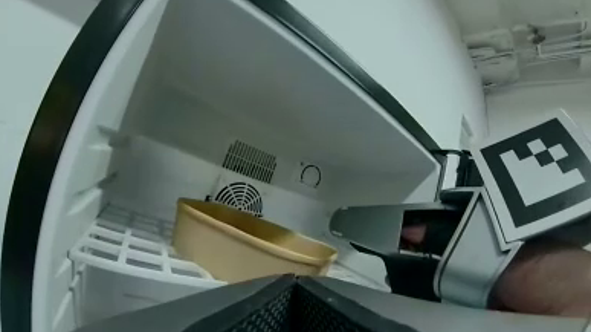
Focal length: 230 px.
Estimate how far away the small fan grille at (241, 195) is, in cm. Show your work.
Actual size: about 6.9 cm
Edges: (221, 188), (261, 203)
Apparent size = sqrt((261 - 221)^2 + (203 - 188)^2) = 43 px
Depth = focal length * actual size / apparent size = 230 * 6.9 / 43 = 36.9 cm
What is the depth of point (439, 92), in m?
1.44
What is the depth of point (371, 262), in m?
0.33
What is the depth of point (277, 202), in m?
0.39
